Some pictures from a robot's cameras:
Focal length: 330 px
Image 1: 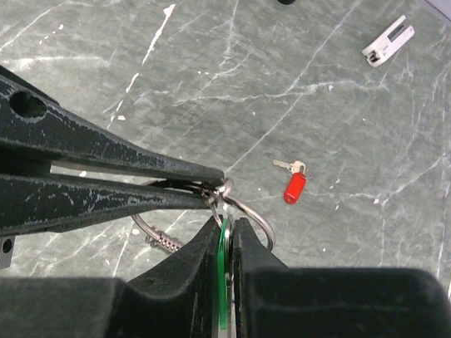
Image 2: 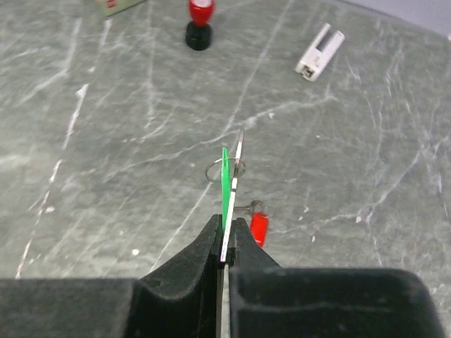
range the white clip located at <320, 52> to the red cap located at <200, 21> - 7 in.
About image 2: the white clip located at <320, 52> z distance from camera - 20 in.
